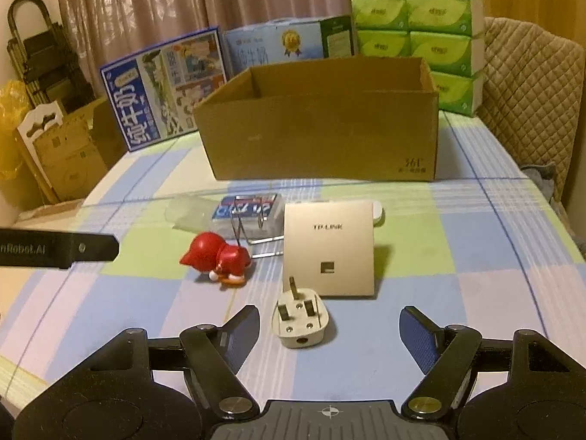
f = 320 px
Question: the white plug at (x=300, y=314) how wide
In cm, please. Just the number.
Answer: 4.4

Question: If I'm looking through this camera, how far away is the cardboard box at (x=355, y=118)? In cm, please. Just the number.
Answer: 37.5

